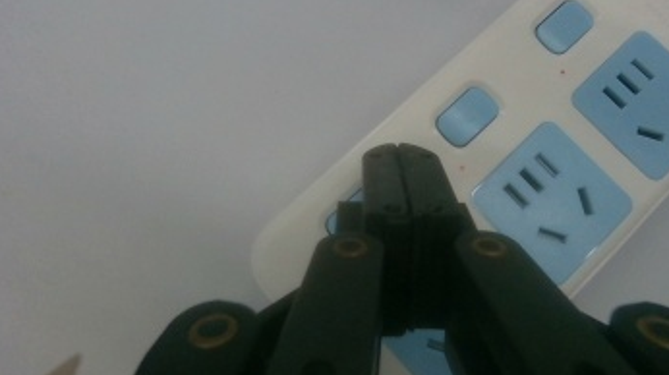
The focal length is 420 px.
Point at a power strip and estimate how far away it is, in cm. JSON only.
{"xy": [586, 101], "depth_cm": 12.2}
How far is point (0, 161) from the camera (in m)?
0.15
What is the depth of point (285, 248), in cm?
11.4
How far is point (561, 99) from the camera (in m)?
0.12
